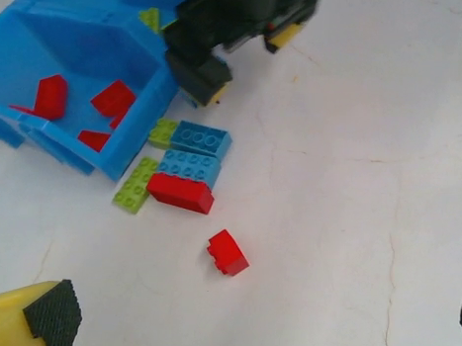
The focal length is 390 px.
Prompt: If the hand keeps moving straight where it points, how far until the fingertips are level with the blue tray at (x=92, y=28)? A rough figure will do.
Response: 40 cm.

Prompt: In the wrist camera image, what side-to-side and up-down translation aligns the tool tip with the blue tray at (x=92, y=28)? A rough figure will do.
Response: Left by 20 cm, up by 1 cm.

